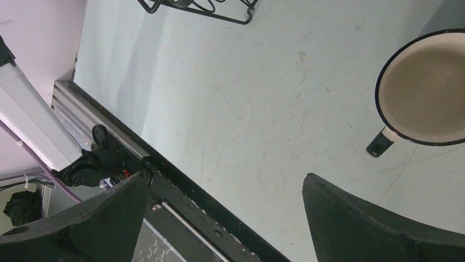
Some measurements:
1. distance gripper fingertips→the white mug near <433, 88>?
10 in.
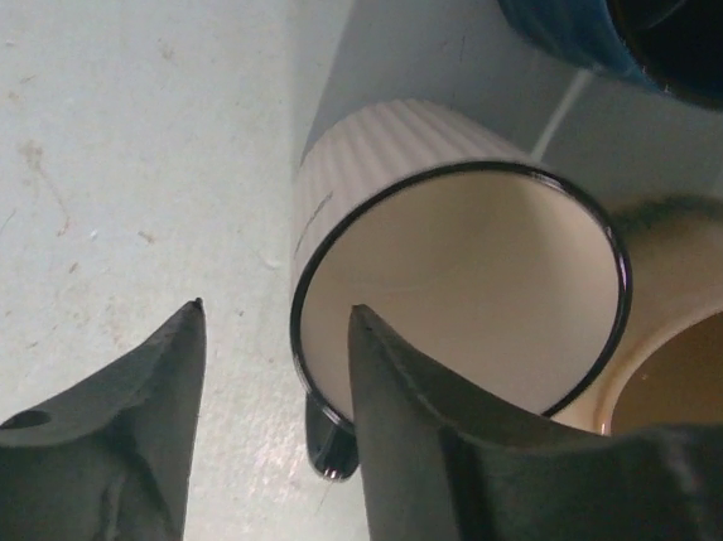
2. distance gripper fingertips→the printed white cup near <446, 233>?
4 in.
